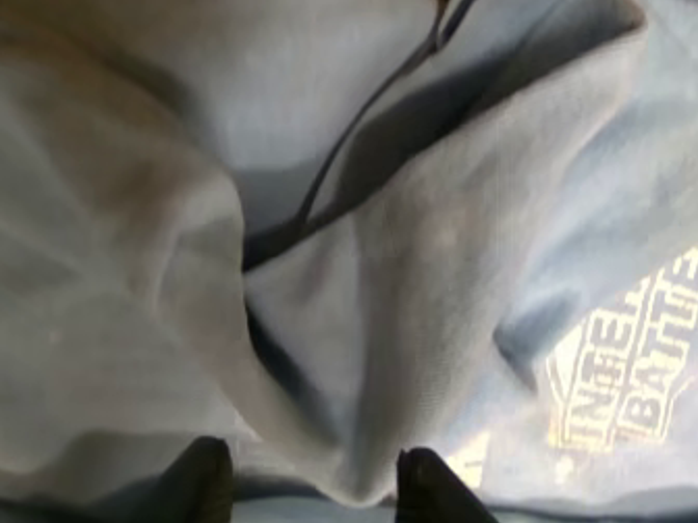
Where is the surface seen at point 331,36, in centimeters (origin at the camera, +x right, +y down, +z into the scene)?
(-0.4, -4.3, 12.8)

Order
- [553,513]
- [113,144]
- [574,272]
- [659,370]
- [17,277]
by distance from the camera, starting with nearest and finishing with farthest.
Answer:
1. [113,144]
2. [17,277]
3. [574,272]
4. [659,370]
5. [553,513]

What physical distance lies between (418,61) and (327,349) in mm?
64

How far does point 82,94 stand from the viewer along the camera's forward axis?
0.119 metres

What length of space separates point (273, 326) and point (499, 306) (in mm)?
49

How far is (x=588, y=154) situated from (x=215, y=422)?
0.357 feet

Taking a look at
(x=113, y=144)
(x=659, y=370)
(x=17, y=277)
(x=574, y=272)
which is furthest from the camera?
(x=659, y=370)

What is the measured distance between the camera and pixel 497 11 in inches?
5.03

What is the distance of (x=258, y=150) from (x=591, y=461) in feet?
0.462

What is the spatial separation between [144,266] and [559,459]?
140 millimetres

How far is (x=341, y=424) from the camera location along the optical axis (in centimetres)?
15.7

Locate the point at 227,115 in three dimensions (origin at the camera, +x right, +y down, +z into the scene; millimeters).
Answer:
(-24, -29, 132)

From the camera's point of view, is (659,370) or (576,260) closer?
(576,260)

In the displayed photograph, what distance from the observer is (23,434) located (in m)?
0.162

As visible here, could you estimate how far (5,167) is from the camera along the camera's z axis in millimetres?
125

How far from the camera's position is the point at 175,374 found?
0.530 ft

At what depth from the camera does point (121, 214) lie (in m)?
0.124

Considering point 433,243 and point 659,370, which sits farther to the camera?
point 659,370

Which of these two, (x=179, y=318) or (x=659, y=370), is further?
(x=659, y=370)

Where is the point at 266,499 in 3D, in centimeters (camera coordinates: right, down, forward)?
(-2.3, 6.6, 19.0)

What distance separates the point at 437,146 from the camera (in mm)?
131

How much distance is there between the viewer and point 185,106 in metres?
0.130

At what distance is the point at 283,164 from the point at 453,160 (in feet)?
0.117
